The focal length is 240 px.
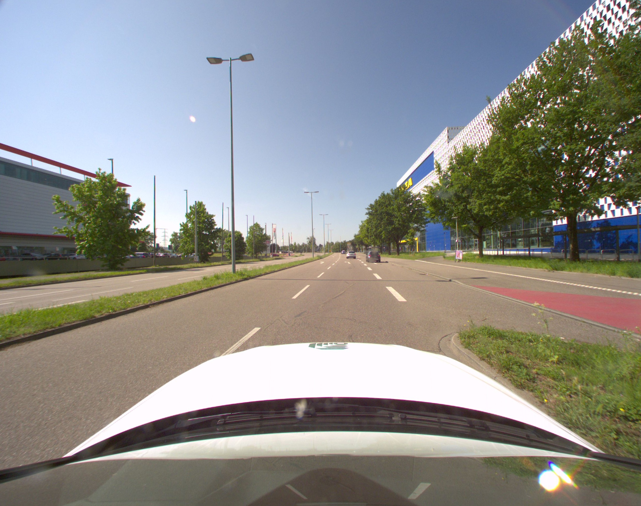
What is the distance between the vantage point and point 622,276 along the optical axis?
9.96 metres

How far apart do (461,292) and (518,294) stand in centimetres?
170

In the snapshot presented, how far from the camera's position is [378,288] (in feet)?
32.2

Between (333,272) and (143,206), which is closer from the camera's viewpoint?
(333,272)

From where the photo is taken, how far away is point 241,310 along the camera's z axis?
20.5 ft

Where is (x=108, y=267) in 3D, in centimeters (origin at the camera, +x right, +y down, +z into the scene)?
(-2256, 162, 2503)

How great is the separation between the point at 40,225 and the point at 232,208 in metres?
89.5

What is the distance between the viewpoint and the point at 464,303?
6.98m

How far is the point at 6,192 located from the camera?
5897 centimetres

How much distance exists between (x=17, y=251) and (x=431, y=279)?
8724cm

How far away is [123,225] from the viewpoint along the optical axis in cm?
2338

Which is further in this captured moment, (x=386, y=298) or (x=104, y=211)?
(x=104, y=211)

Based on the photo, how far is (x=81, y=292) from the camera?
34.4 feet

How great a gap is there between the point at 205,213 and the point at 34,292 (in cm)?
2963

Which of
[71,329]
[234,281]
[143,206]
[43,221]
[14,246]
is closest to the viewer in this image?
[71,329]

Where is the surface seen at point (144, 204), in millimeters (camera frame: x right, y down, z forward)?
(-19978, -5148, 26507)

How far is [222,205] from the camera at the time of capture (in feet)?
152

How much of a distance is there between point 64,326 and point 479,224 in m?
34.7

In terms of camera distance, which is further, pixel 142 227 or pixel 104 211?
pixel 142 227

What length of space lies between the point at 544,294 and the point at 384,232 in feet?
170

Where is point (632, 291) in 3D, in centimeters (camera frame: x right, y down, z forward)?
(970, 123, 757)

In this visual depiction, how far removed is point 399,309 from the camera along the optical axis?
6.39 metres

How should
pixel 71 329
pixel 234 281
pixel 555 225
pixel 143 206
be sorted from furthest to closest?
pixel 555 225, pixel 143 206, pixel 234 281, pixel 71 329
